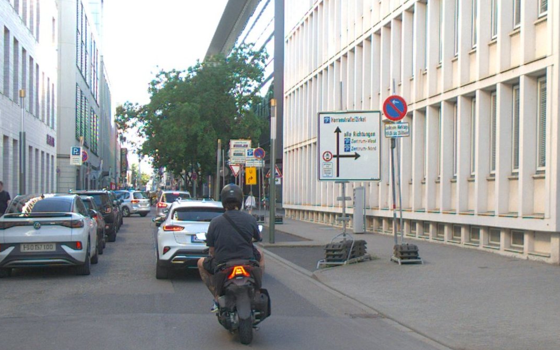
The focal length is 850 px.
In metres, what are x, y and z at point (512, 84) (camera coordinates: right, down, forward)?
(5.49, -2.04, 20.15)

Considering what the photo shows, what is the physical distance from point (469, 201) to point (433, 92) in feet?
13.3

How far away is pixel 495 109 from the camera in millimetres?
21210

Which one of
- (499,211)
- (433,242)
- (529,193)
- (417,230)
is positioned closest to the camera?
(529,193)

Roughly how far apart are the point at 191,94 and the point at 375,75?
38.7 meters

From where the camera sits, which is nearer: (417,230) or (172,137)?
(417,230)

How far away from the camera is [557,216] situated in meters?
17.2

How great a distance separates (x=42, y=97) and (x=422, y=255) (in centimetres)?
3109

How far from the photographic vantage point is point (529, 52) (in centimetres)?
1885

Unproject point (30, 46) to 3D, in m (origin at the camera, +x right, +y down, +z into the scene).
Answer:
(-11.82, -5.81, 40.55)

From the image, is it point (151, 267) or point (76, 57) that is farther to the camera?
point (76, 57)

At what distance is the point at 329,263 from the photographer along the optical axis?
19551mm

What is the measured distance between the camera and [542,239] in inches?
728

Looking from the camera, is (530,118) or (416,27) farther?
(416,27)

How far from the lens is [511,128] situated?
2009cm

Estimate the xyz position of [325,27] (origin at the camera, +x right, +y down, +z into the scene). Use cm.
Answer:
(217, -669, 4077)

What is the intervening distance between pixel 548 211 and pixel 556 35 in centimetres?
343

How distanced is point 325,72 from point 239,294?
32562 mm

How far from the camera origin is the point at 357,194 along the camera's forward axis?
3137 cm

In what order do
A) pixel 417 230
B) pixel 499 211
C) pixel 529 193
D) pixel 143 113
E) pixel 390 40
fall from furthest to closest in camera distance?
pixel 143 113, pixel 390 40, pixel 417 230, pixel 499 211, pixel 529 193

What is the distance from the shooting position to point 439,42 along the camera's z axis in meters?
25.3

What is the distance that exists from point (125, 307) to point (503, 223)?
419 inches

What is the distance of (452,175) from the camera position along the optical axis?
23915 mm
